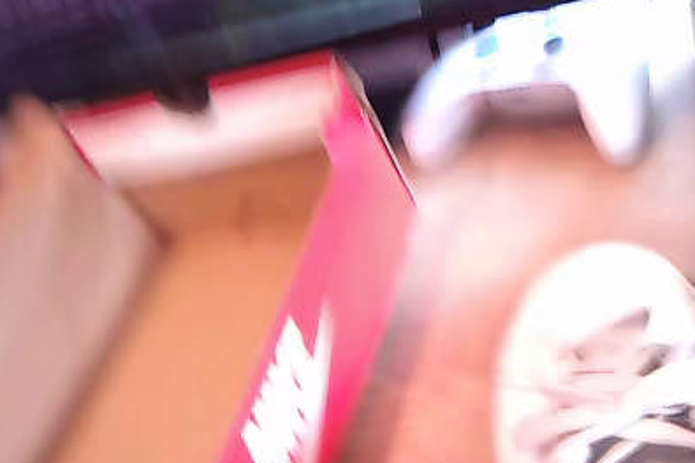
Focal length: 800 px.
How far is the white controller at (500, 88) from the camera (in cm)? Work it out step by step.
Physical size ≈ 14.9 cm
Edge pixels: (415, 90), (647, 86)
Apparent size = sqrt((647 - 415)^2 + (90 - 86)^2) = 232 px
Depth = focal length * physical size / apparent size = 800 * 14.9 / 232 = 51.4 cm
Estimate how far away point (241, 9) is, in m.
0.447
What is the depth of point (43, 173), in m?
0.502
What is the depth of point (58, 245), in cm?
51.0
